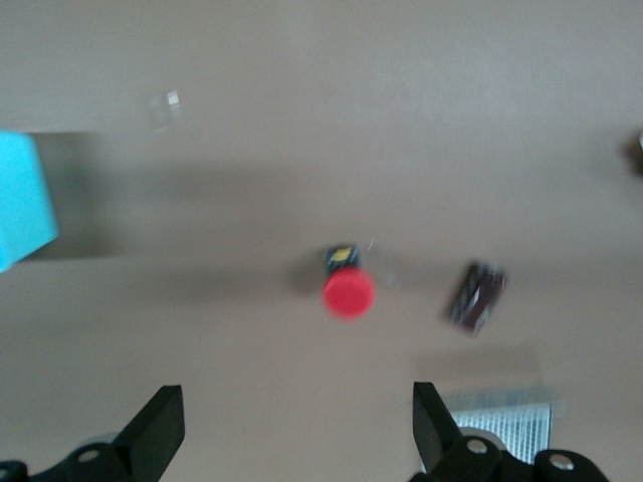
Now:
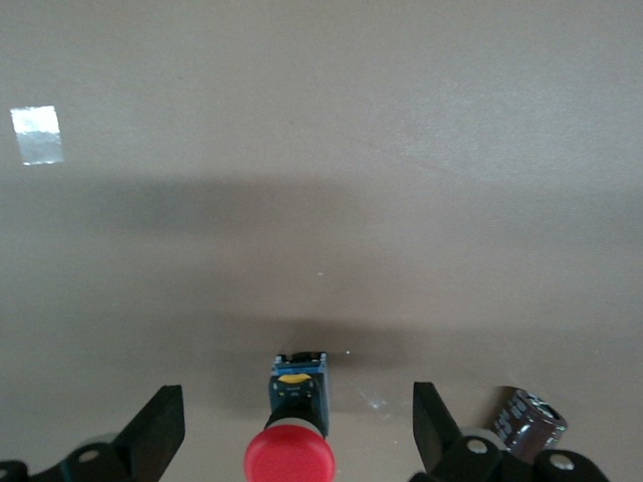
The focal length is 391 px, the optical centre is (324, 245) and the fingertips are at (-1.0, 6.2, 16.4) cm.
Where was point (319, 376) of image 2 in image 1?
[357, 253]
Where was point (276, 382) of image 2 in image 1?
[329, 261]
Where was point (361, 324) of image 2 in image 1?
[379, 222]
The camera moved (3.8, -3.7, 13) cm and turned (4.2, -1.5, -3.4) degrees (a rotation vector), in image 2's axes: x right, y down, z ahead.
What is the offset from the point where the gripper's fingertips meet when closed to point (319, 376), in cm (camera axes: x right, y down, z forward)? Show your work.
In image 1: (357, 253)
Lens distortion: small
Corrected for the turn = (357, 253) rotated by (-4.2, 1.5, 3.4) degrees = (366, 284)
Shift in y = 284 - 376 = -92 px
Pixels from centre = 284 - 245 = 39 px
Depth = (focal length · move down - pixels from centre · move ahead) / shift = (391 · (-3.7) - 39 · 13) / (-92) = (-1446.7 - 507) / (-92) = -1953.7 / (-92) = 21.2 cm
Right of the camera = (x - centre x) · depth / focal length = (319 - 324) · 21.2 / 391 = -0.3 cm
Down from the camera = (y - centre y) · depth / focal length = (376 - 245) · 21.2 / 391 = 7.1 cm
From the fingertips = (right, down, depth) - fingertips = (-0.3, 7.1, 21.2) - (-1.0, 6.2, 16.4) = (0.7, 0.9, 4.8) cm
Would closing now pinch that exact spot? no
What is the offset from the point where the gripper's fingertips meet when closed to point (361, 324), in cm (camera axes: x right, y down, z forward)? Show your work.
In image 1: (379, 222)
Lens distortion: small
Corrected for the turn = (379, 222) rotated by (-4.2, 1.5, 3.4) degrees = (390, 254)
Shift in y = 254 - 324 = -70 px
Pixels from centre = 254 - 245 = 9 px
Depth = (focal length · move down - pixels from centre · move ahead) / shift = (391 · (-3.7) - 9 · 13) / (-70) = (-1446.7 - 117) / (-70) = -1563.7 / (-70) = 22.3 cm
Right of the camera = (x - centre x) · depth / focal length = (361 - 324) · 22.3 / 391 = 2.1 cm
Down from the camera = (y - centre y) · depth / focal length = (324 - 245) · 22.3 / 391 = 4.5 cm
From the fingertips = (right, down, depth) - fingertips = (2.1, 4.5, 22.3) - (-1.0, 6.2, 16.4) = (3.1, -1.7, 5.9) cm
Would closing now pinch that exact spot? no
